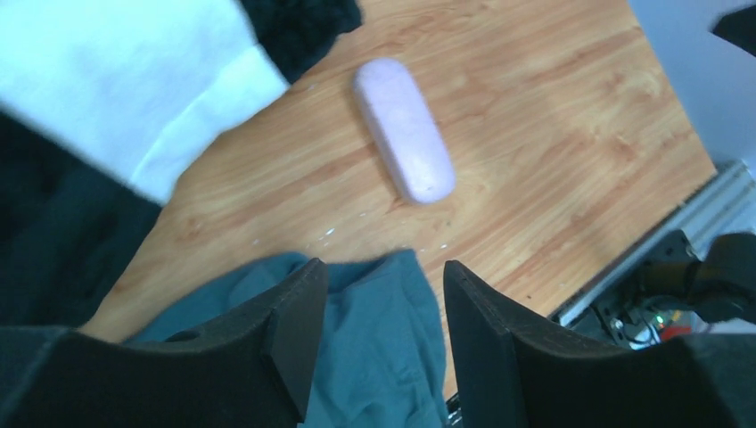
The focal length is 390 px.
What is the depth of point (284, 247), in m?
0.366
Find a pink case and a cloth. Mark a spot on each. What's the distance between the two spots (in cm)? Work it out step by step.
Pink case: pixel (405, 133), depth ≈ 38.3 cm
Cloth: pixel (382, 352), depth ≈ 35.8 cm
Difference across the image ≈ 21.1 cm
Depth difference = 38.3 − 35.8 = 2.5 cm
Straight-line distance = √(difference across the image² + depth difference²) = √(21.1² + 2.5²) = 21.2 cm
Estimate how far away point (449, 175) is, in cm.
39.7
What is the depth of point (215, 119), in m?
0.291
